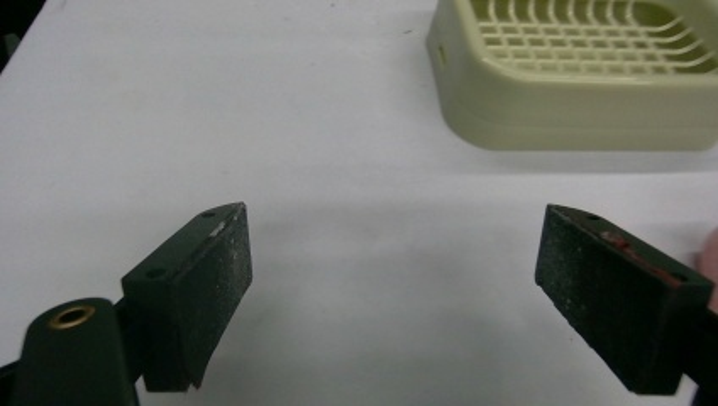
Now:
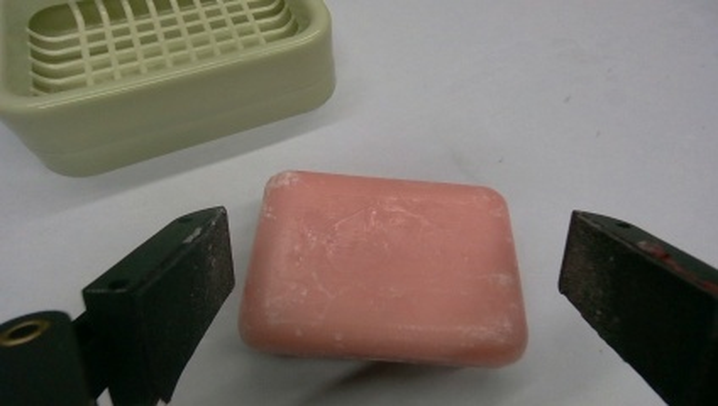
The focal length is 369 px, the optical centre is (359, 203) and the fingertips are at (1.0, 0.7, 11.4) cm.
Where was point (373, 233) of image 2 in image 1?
out of view
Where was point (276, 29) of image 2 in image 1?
[681, 63]
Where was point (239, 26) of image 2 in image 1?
[643, 51]
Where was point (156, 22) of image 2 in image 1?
[560, 29]
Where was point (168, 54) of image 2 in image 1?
[580, 61]
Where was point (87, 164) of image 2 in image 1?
[504, 139]
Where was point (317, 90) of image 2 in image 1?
[709, 133]
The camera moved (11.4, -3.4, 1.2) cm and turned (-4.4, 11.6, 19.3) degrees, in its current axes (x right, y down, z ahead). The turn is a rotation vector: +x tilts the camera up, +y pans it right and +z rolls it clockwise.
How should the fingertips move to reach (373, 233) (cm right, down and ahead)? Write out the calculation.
In image 1: out of view, so can't triangulate
Estimated depth ≈ 10.4 cm
Right of the camera = (x - centre x) × depth / focal length = (373 - 359) × 10.4 / 369 = 0.4 cm
Down from the camera = (y - centre y) × depth / focal length = (233 - 203) × 10.4 / 369 = 0.8 cm
Offset = (right, down, depth) - fingertips = (0.4, 0.8, 10.4) - (1.0, 0.7, 11.4) = (-0.6, 0.1, -1.0) cm
Between the fingers? yes
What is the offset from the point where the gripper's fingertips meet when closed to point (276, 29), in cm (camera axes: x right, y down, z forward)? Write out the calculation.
In image 1: (681, 63)
Lens distortion: small
Corrected for the turn = (681, 63) rotated by (4.4, -11.6, -19.3) degrees = (519, -30)
Parallax in x = 519 - 276 = 243 px
Pixels from centre = 519 - 359 = 160 px
Depth = (focal length × move right - pixels from centre × move ahead) / parallax = (369 × 11.4 - 160 × 1.2) / 243 = (4206.6 - 192) / 243 = 4014.6 / 243 = 16.5 cm
Right of the camera = (x - centre x) × depth / focal length = (276 - 359) × 16.5 / 369 = -3.7 cm
Down from the camera = (y - centre y) × depth / focal length = (29 - 203) × 16.5 / 369 = -7.8 cm
Offset = (right, down, depth) - fingertips = (-3.7, -7.8, 16.5) - (1.0, 0.7, 11.4) = (-4.7, -8.5, 5.1) cm
Between the fingers? no
